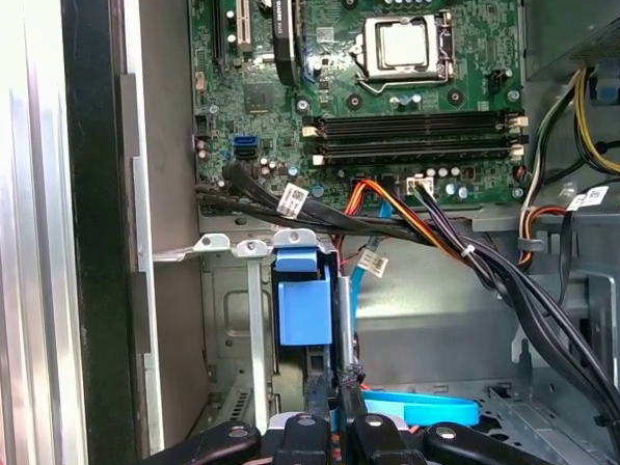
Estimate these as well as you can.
The z-distance from the camera to point (569, 270) is 24.2 cm.
The z-distance from the camera to point (599, 48) is 25.9 cm.
The z-distance from the camera to point (279, 245) is 16.7 cm.
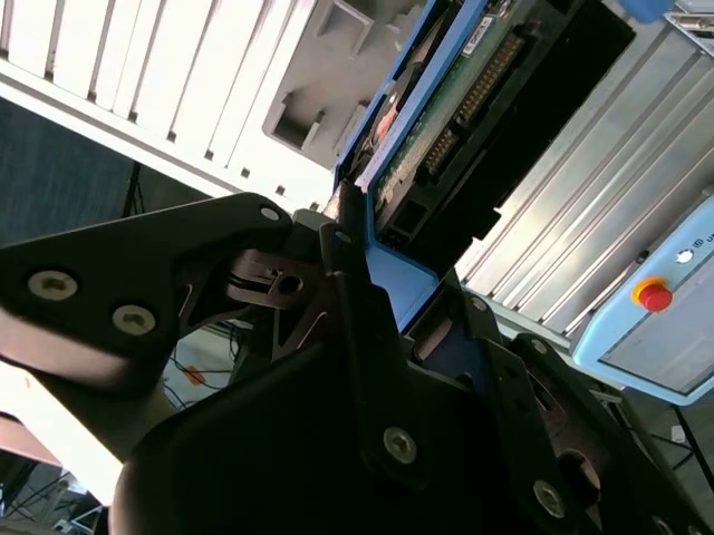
The z-distance from the camera to point (356, 26) is 37.1 cm.
The z-distance from the camera to point (127, 76) is 40.9 cm.
The z-distance from the camera to point (495, 21) is 11.7 cm.
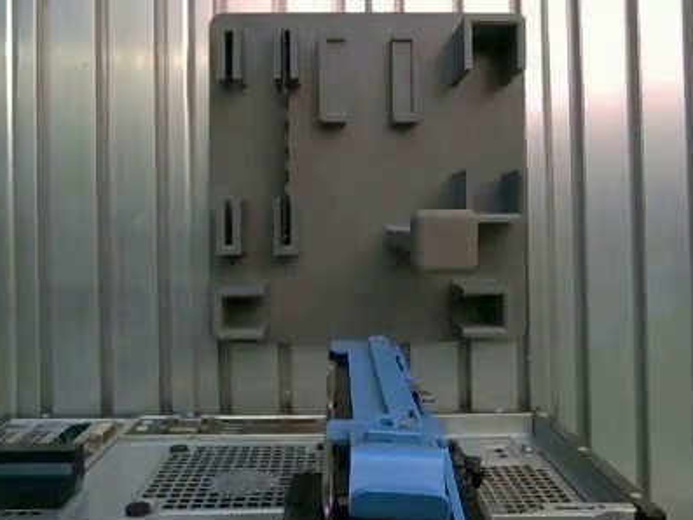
The z-distance from the camera to point (369, 440) is 14.8 cm.
The z-distance from the camera to point (678, 72) is 45.8 cm.
The z-distance from the camera to point (245, 109) is 44.4 cm.
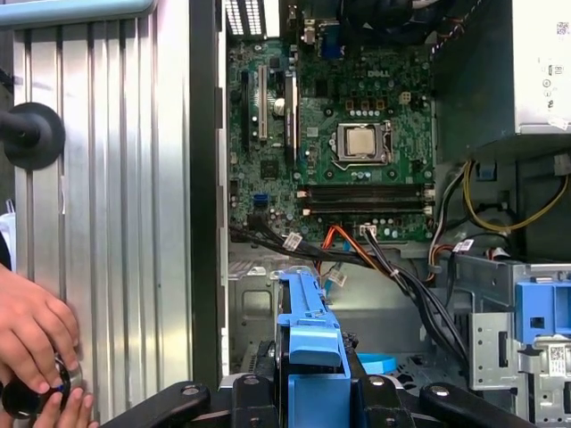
The z-distance from the camera to point (65, 142) is 43.8 cm.
The z-distance from the camera to point (492, 111) is 31.2 cm.
The z-distance from the camera to point (133, 118) is 43.8 cm.
